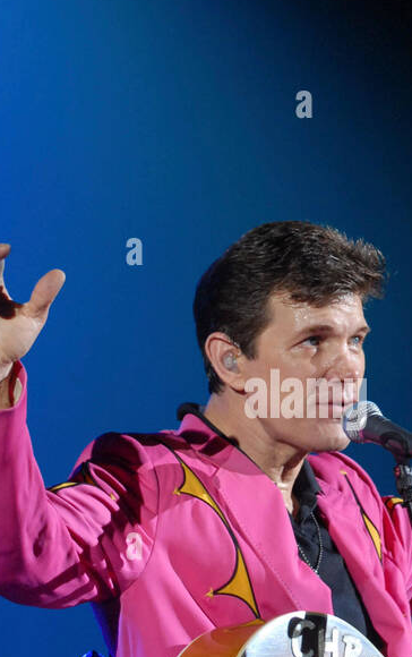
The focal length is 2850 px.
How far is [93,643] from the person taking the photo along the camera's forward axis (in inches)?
277

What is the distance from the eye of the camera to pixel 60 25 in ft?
22.8

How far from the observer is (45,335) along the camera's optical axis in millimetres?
7008

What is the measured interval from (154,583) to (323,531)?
0.59m

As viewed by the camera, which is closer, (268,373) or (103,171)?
(268,373)

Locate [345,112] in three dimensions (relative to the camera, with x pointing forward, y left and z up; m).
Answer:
(7.39, -0.36, 0.56)

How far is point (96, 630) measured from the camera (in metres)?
7.02

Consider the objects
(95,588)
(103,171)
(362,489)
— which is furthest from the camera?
(103,171)

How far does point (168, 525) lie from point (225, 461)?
0.30 metres

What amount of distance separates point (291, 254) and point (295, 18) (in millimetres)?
2179

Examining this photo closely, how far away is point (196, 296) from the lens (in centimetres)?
559

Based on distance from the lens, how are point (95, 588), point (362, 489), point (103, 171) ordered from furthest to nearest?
1. point (103, 171)
2. point (362, 489)
3. point (95, 588)

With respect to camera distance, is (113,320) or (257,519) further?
(113,320)

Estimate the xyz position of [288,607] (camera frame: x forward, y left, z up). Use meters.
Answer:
(4.92, -0.14, -0.48)

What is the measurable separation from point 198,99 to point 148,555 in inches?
98.0

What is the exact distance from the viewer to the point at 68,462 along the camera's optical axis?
698 centimetres

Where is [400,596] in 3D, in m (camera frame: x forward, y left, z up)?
(5.40, -0.37, -0.51)

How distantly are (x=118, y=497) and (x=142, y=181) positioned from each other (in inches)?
90.6

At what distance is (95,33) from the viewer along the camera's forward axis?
22.9ft

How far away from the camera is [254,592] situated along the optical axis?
16.1ft

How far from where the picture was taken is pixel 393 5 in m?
7.50

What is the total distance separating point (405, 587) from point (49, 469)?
5.39ft

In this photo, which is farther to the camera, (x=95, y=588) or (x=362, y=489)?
(x=362, y=489)
